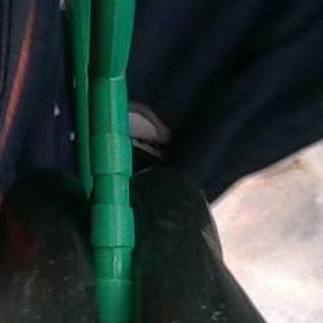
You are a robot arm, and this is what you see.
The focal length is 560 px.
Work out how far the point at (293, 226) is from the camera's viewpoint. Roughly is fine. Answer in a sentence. The point at (293, 226) sits about 0.93 m away.
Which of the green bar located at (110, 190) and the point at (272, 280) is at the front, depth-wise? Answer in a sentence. That's the green bar located at (110, 190).
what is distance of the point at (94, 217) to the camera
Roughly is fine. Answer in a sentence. It's roughly 0.08 m from the lens.
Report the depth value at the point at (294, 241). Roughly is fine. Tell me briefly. 0.92 m, roughly.
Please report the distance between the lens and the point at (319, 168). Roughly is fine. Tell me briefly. Approximately 0.99 m.
